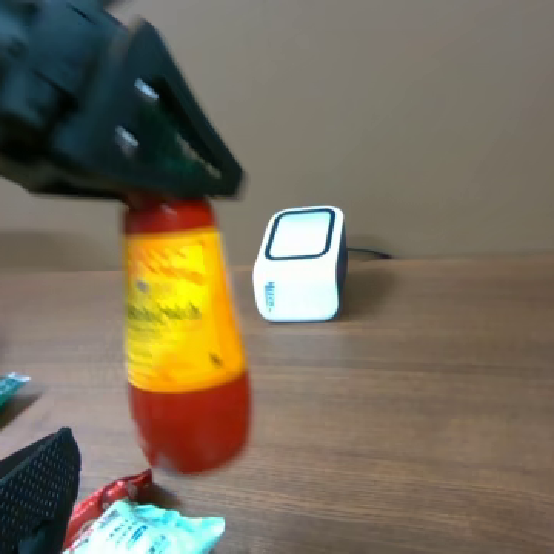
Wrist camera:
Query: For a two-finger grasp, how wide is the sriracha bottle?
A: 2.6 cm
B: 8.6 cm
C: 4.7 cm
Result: C
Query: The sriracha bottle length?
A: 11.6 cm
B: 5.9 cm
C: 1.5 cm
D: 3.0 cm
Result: A
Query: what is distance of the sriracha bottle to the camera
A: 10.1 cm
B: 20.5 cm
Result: B
